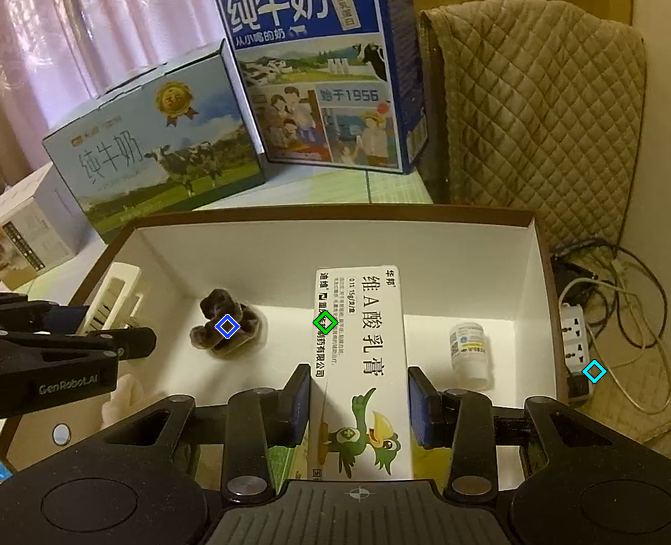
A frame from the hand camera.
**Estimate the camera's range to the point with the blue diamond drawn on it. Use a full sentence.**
The depth at the point with the blue diamond drawn on it is 0.321 m.

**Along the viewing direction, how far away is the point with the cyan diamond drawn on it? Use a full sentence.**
The camera is separated from the point with the cyan diamond drawn on it by 0.542 m.

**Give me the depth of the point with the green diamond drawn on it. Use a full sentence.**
From the viewpoint of this photo, the point with the green diamond drawn on it is 0.146 m away.

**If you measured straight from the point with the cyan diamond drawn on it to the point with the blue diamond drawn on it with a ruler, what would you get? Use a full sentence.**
The distance separating the point with the cyan diamond drawn on it and the point with the blue diamond drawn on it is roughly 0.599 m.

